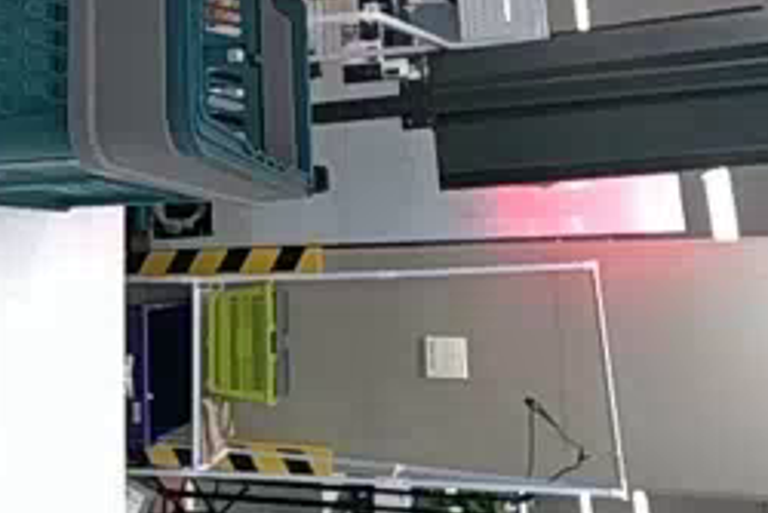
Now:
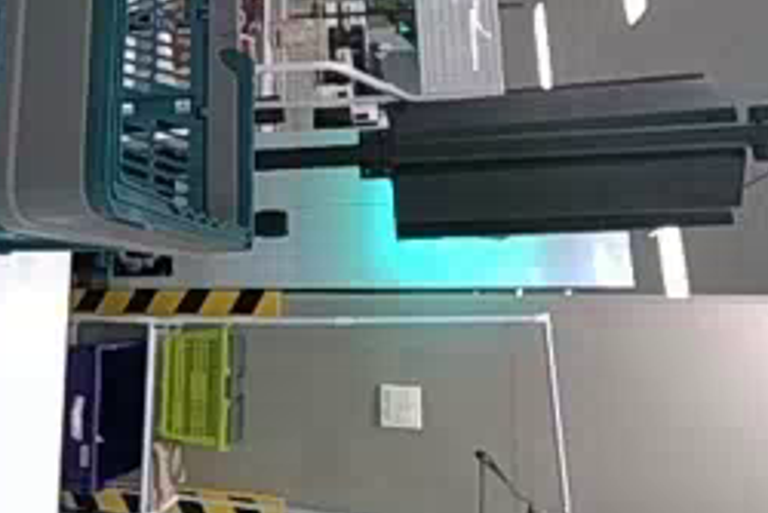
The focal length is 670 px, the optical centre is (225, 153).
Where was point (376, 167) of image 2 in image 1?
[418, 117]
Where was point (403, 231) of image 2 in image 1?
[448, 182]
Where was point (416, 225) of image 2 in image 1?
[460, 175]
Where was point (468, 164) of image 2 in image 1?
[513, 110]
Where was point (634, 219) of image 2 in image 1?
[688, 160]
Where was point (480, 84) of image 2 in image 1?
[523, 29]
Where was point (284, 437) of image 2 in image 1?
[330, 391]
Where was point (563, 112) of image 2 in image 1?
[612, 52]
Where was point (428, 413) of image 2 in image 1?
[474, 363]
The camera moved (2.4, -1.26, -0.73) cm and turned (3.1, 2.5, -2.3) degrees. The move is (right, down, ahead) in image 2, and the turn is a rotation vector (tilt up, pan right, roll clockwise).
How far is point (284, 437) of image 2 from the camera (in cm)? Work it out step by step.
Match in image 1: (330, 391)
Lens distortion: small
Corrected for the turn = (330, 391) rotated by (-3.1, -2.5, 2.3) degrees = (292, 435)
Parallax in x = 292 - 284 = 8 px, too small to triangulate
Depth by eye ≈ 212.0 cm
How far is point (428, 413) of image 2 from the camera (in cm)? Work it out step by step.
Match in image 1: (474, 363)
Lens distortion: small
Corrected for the turn = (474, 363) rotated by (-3.1, -2.5, 2.3) degrees = (436, 409)
Parallax in x = 436 - 428 = 8 px, too small to triangulate
Depth by eye ≈ 202.2 cm
